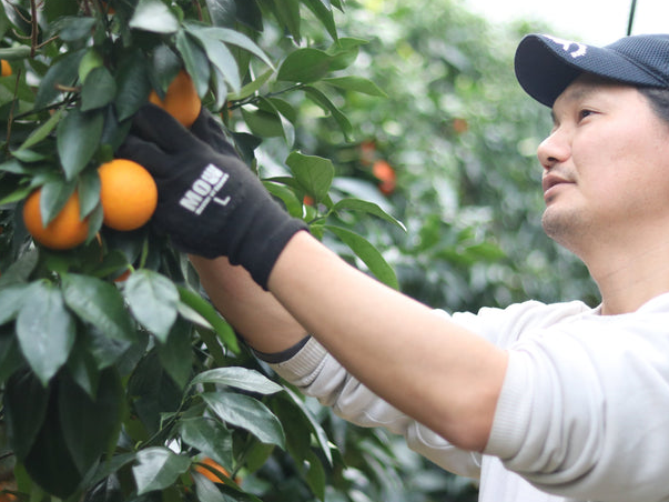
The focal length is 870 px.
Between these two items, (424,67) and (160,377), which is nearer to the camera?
(160,377)

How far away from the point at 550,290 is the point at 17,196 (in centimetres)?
346

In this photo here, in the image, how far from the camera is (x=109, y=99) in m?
0.84

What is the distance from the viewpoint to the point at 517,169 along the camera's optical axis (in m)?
4.40

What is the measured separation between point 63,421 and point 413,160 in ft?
7.98

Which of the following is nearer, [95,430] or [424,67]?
[95,430]

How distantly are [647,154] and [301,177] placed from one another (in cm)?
49

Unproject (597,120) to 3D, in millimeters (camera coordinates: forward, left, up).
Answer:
(1271, -382, 189)

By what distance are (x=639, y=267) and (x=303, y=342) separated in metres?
0.50

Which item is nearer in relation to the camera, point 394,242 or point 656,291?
point 656,291

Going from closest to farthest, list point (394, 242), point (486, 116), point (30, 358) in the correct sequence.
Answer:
point (30, 358) → point (394, 242) → point (486, 116)

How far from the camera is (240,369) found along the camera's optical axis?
1074mm

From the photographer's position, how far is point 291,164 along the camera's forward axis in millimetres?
1208

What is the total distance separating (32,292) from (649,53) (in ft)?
3.13

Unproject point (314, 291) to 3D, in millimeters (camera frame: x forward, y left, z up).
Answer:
(937, 21, -43)

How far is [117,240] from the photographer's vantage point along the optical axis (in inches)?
35.2

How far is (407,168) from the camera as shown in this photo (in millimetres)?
3157

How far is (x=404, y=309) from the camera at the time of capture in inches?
37.5

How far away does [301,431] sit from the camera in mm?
1258

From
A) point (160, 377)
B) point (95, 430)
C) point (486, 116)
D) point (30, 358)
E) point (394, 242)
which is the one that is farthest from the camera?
point (486, 116)

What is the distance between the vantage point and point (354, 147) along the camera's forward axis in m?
2.98

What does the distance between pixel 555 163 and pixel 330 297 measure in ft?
1.74

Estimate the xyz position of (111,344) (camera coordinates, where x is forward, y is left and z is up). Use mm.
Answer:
(790, 201, -85)
